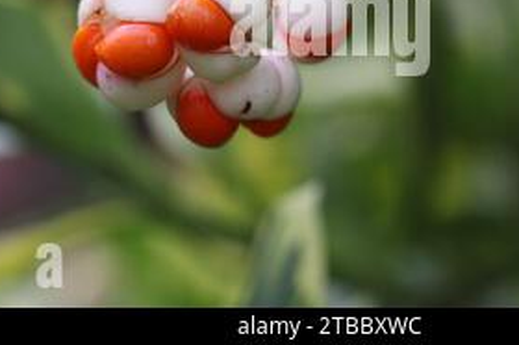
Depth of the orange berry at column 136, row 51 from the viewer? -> About 0.143 m
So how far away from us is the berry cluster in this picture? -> About 0.143 m
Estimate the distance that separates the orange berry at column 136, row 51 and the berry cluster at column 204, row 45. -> About 0.005 m
